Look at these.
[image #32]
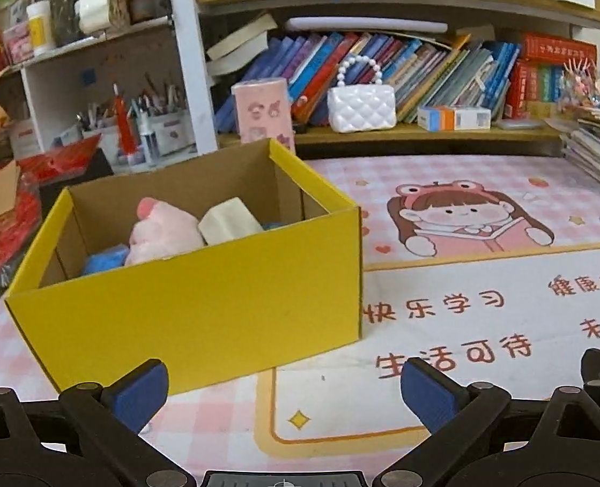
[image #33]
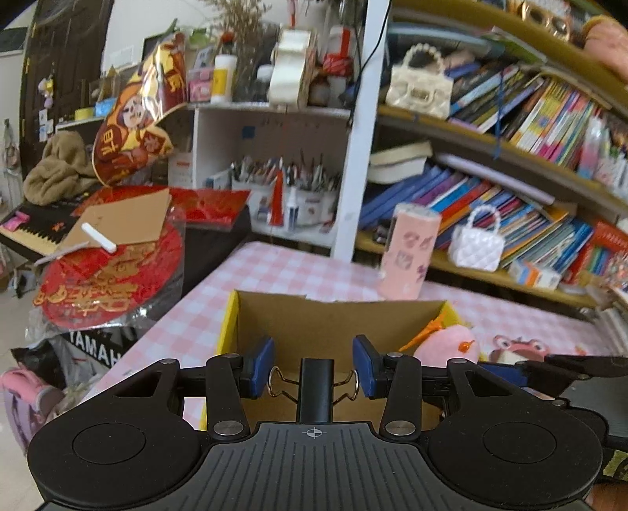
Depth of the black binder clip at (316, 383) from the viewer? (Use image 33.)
around 10.6 centimetres
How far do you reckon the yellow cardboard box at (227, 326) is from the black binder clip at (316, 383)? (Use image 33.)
around 15.3 centimetres
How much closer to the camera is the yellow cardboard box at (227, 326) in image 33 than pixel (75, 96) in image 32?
63.5 centimetres
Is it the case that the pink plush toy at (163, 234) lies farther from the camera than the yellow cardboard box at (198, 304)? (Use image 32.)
yes
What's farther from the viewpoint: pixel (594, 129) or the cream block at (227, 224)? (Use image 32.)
pixel (594, 129)
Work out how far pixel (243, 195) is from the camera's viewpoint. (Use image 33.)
around 66.9 centimetres
